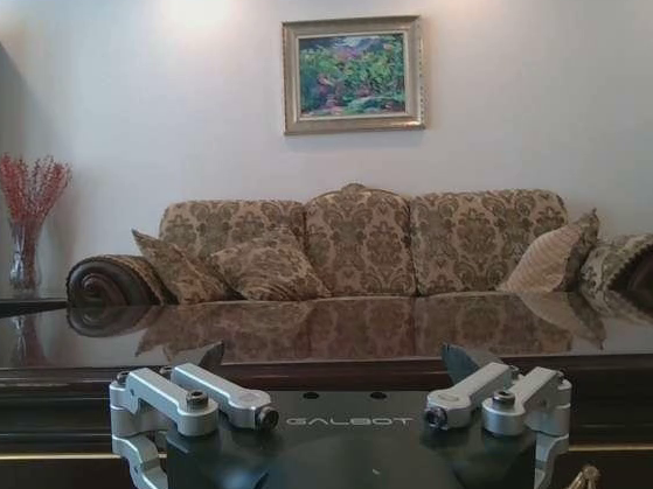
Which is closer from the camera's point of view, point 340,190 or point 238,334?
point 238,334

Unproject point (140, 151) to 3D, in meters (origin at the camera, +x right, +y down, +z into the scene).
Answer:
(-1.023, -0.515, 2.477)

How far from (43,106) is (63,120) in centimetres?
14.5

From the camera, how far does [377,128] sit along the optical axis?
8.065 ft

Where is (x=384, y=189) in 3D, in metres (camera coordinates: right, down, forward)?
(0.308, -0.292, 2.445)

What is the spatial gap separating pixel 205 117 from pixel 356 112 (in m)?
0.828

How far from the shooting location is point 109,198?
246.5cm

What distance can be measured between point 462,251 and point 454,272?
0.102 m

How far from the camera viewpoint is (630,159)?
2.416 meters

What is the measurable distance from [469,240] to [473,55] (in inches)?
42.44

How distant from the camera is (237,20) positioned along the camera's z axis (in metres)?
2.505

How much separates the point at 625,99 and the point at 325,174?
5.328ft

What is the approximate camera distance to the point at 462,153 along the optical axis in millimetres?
2442

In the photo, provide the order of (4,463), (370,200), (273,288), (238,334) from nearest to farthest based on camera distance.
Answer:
(4,463) < (238,334) < (273,288) < (370,200)

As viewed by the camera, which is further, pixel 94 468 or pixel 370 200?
pixel 370 200

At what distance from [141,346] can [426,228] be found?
1.720 metres

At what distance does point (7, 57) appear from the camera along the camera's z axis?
2.517 meters

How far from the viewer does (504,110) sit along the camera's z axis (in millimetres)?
2447

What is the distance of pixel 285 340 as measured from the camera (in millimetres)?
575

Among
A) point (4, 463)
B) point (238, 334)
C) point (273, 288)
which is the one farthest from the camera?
point (273, 288)

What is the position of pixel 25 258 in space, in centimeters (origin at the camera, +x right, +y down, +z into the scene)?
(-155.3, 7.2, 228.2)

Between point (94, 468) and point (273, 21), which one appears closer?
point (94, 468)

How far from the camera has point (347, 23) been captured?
97.19 inches
